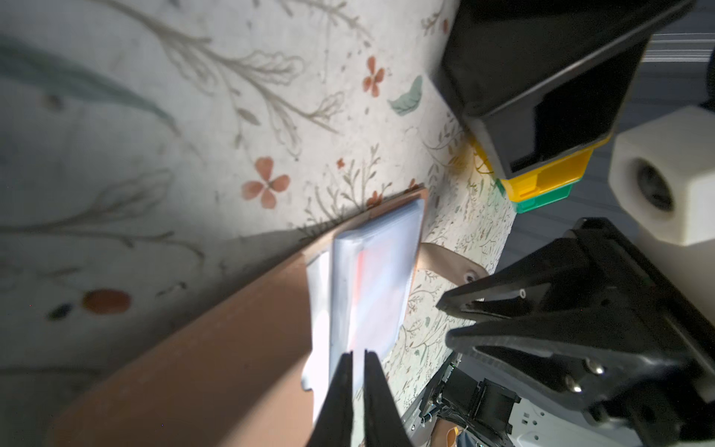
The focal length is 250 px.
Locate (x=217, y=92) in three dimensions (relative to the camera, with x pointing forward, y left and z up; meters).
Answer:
(0.056, 0.031, 0.027)

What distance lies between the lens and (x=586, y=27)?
88 mm

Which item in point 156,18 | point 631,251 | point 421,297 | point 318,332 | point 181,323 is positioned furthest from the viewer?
point 421,297

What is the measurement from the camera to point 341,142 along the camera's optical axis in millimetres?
89

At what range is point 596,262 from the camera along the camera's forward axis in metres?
0.126

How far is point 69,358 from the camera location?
5.0 cm

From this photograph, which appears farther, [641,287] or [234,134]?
[641,287]

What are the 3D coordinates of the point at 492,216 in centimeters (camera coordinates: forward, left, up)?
(38.5, -20.8, 0.9)

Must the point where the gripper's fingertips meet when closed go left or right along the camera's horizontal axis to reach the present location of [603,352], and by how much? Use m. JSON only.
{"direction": "right", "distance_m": 0.099}

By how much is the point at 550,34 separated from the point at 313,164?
4.01 inches

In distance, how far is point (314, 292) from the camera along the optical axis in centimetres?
9.3

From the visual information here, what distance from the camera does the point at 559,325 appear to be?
11.1 centimetres

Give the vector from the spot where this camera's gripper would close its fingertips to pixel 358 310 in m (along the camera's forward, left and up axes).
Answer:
(0.016, -0.001, 0.014)

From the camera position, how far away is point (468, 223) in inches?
11.02

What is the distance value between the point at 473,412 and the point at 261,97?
56.7 centimetres

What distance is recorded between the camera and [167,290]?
0.061 m

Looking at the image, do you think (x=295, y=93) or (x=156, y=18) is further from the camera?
(x=295, y=93)

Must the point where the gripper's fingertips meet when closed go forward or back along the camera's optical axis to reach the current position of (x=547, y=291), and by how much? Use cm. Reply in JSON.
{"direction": "forward", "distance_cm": 4.4}

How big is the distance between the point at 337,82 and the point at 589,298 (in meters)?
0.159

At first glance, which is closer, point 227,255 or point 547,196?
point 227,255

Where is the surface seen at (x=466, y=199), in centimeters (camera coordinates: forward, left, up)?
(24.3, -10.6, 2.1)

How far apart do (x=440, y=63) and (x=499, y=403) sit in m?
0.514

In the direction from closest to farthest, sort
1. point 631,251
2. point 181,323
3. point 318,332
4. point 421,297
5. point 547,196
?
point 181,323, point 318,332, point 631,251, point 421,297, point 547,196

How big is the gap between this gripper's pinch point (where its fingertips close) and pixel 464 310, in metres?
0.086

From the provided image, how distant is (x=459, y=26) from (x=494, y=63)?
2.9cm

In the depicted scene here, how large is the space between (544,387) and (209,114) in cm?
18.0

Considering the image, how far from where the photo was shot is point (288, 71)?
67 millimetres
